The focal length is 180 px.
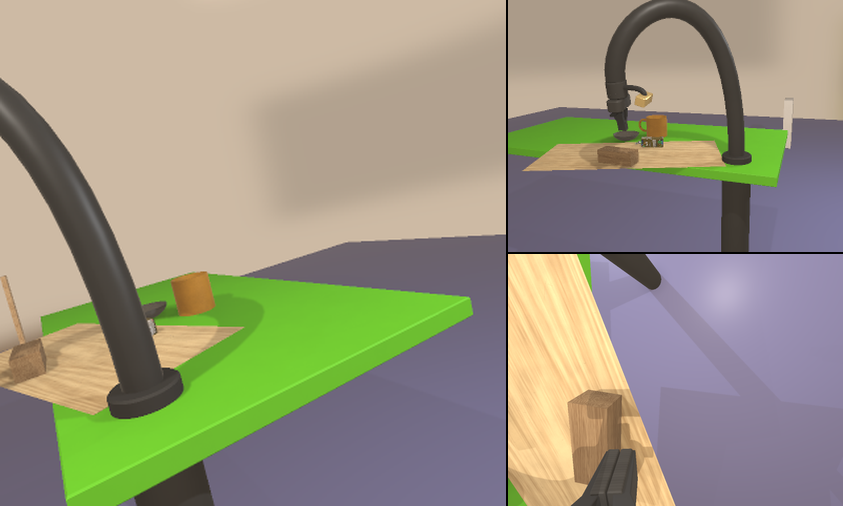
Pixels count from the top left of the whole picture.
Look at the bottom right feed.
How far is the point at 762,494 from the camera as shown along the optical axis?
3.846 ft

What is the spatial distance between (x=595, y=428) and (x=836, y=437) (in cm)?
129.3

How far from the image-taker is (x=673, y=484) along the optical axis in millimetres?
1238

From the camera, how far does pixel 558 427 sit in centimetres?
26.2

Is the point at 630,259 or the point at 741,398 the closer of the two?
the point at 630,259

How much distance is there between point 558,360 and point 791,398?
107.4 cm

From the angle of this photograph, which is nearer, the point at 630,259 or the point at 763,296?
the point at 630,259

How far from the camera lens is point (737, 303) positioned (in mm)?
848

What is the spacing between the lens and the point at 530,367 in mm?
236

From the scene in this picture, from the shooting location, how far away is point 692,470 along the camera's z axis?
118.1 cm

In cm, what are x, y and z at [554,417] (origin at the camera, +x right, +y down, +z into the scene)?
(-18.1, 5.6, 25.7)

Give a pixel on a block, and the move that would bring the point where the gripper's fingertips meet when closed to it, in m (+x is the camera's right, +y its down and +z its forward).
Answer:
[593,430], offset (-0.066, 0.010, 0.103)

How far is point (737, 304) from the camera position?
84.9 cm

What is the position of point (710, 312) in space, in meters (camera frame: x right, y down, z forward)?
(0.174, -0.334, 0.873)

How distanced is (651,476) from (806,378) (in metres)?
0.973

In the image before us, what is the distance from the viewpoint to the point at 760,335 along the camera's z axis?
2.884ft

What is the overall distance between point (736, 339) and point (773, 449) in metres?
0.699
